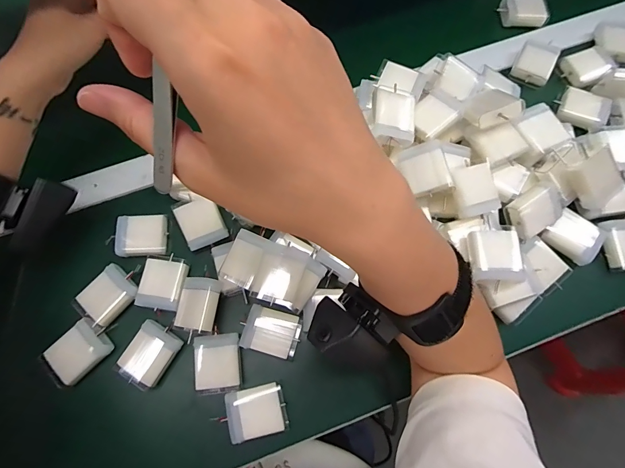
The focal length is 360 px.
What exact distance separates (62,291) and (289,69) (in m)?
0.34

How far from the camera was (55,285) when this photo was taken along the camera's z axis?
335 millimetres

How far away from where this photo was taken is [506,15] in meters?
0.48

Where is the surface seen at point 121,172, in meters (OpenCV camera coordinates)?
(-0.216, -0.070, 0.402)

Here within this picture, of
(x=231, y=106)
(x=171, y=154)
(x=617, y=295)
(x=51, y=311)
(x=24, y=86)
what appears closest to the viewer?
(x=231, y=106)

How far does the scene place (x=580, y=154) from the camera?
36.2 cm

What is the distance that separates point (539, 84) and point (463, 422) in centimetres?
40.4

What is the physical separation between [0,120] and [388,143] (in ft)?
1.09

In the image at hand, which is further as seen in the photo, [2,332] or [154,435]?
[154,435]

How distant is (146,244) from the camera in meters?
0.36

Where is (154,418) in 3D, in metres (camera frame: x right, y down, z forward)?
(-0.161, 0.187, 0.360)

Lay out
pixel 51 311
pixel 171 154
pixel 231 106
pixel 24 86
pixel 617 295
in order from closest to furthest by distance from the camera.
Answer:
pixel 231 106 → pixel 171 154 → pixel 24 86 → pixel 51 311 → pixel 617 295

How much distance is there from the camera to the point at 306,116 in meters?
0.13

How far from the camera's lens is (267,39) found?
0.12m

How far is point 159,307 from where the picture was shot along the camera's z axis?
0.35 metres

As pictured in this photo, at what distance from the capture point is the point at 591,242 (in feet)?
1.18

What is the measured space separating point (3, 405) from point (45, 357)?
44 mm

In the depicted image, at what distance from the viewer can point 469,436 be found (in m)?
0.22

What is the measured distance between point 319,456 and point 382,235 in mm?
311

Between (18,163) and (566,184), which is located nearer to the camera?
(18,163)

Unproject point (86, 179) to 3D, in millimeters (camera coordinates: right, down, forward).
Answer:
(-258, -62, 403)

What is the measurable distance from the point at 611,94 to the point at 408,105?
261 mm
